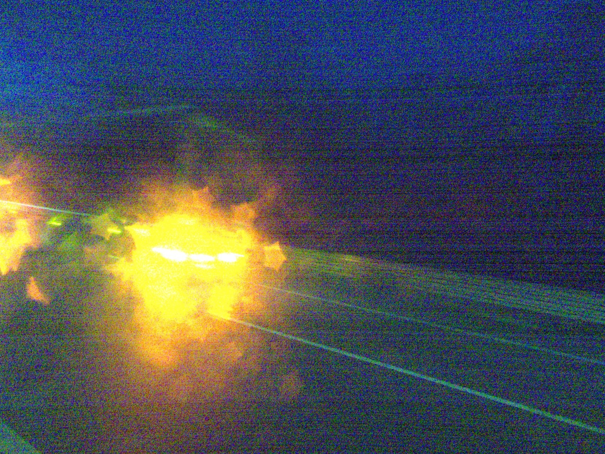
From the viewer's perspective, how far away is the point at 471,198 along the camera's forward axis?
73.2 feet

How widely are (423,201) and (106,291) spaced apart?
21.2 m

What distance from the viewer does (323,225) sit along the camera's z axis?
25339 millimetres

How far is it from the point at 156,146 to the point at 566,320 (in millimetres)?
11231

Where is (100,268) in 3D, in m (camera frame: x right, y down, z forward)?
(-5.22, 1.04, 9.58)

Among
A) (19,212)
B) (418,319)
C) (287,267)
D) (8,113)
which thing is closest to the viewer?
(418,319)

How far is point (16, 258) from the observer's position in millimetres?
9402

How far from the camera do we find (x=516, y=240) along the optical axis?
17.7 metres

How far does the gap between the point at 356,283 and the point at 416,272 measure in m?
2.16

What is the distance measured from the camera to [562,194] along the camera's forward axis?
757 inches

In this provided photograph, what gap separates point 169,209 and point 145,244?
143cm

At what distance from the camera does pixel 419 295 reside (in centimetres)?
1191

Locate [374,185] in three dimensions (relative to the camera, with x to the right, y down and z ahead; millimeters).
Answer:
(4947, -2745, 25815)

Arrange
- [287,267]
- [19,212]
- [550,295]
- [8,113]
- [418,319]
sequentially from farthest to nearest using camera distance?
[8,113], [287,267], [19,212], [550,295], [418,319]

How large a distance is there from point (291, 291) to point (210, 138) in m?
4.49

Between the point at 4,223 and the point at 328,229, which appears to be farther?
the point at 328,229

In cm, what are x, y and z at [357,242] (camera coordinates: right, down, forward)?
(305, 84, 2072)

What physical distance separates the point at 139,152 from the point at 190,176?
1936 millimetres

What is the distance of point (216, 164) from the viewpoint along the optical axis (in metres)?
8.02

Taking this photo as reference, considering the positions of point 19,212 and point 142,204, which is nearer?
point 142,204

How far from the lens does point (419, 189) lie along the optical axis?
21.8 m

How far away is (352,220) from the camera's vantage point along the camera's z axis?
2334 centimetres
